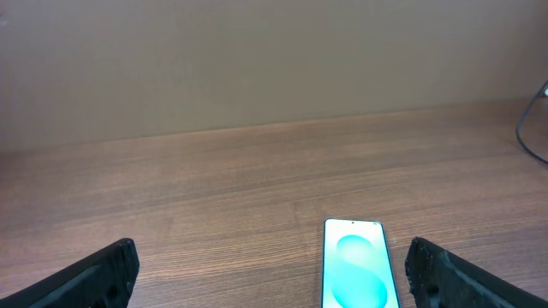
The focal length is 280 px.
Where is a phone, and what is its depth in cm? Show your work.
Location: (358, 285)
Opposite edges: (323, 263), (390, 263)
Size in pixels = 390 - 323 = 67 px
Physical size ≈ 6.8 cm
Distance = focal length · physical size / size in pixels = 280 · 6.8 / 67 = 28.4 cm
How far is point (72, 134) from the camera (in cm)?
59.2
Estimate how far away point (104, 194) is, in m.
0.431
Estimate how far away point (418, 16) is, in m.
0.572
